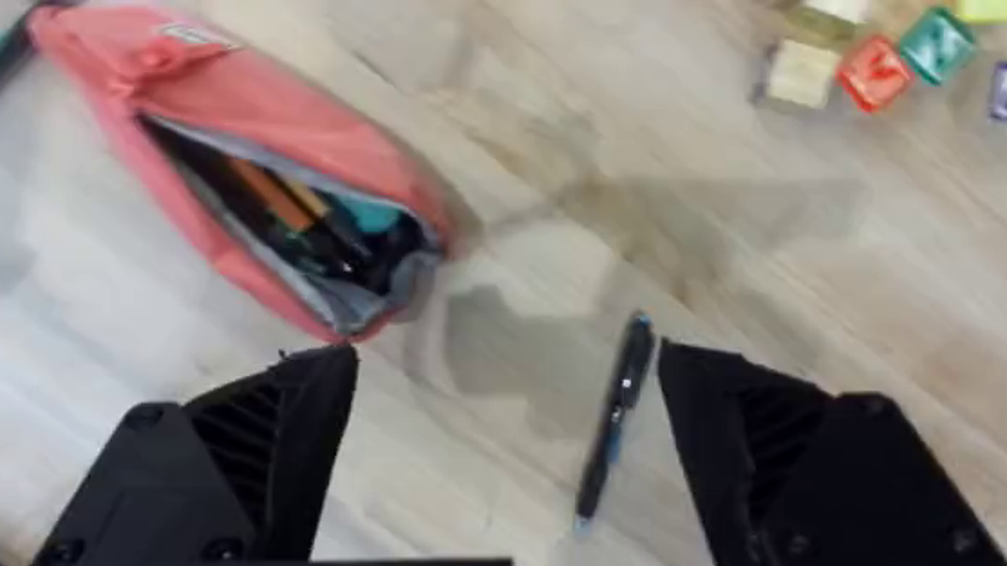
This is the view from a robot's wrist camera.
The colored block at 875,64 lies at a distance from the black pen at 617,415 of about 232 millimetres.
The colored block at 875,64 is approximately 29 millimetres in width.
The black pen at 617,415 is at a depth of 399 millimetres.
